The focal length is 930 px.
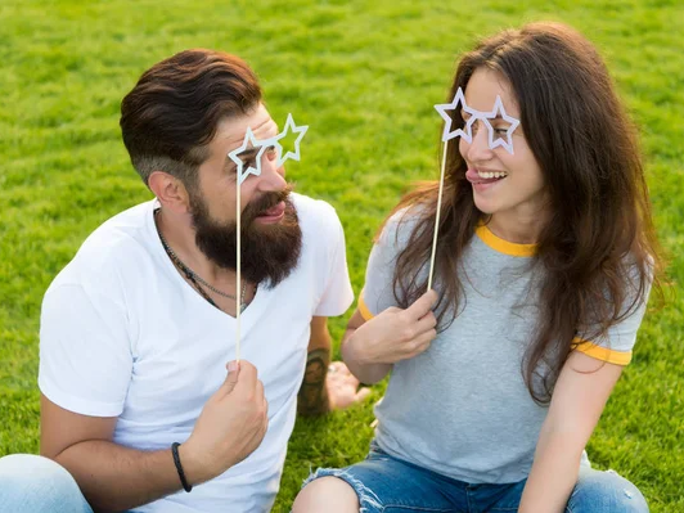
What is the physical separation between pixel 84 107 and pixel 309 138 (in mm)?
1419

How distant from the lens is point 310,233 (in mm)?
2749

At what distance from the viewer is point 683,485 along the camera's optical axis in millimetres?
3090

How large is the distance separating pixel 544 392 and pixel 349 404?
1.10 meters

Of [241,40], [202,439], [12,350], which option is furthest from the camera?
[241,40]

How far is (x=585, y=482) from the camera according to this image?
2426mm

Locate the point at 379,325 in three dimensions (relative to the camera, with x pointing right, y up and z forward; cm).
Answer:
(10, -18, 247)

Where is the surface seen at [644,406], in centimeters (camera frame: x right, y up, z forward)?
(111, -55, 340)

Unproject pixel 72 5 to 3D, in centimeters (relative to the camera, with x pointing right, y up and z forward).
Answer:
(-197, 183, 682)

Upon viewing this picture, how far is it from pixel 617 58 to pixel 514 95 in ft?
12.7

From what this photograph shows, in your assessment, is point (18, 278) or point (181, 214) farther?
point (18, 278)

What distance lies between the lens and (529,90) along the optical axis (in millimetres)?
2252

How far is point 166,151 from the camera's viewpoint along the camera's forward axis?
99.0 inches

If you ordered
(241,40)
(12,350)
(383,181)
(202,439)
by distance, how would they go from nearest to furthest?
(202,439), (12,350), (383,181), (241,40)

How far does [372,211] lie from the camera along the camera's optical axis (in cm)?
456

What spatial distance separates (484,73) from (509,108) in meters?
0.12

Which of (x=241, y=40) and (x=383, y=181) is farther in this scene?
(x=241, y=40)

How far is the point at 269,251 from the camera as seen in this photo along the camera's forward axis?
8.34ft

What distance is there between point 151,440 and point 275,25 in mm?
4370

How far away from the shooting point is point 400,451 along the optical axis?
272cm

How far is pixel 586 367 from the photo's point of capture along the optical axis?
8.05ft

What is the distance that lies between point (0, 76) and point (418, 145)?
2.74m
